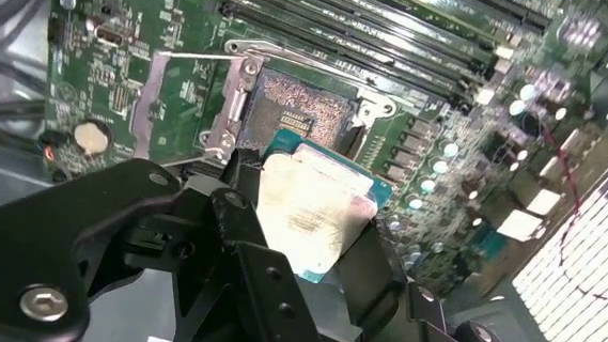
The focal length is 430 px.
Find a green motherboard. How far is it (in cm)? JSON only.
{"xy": [435, 79], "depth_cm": 23.6}
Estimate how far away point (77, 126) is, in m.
0.253
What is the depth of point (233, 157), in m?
0.141
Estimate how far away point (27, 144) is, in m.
0.283
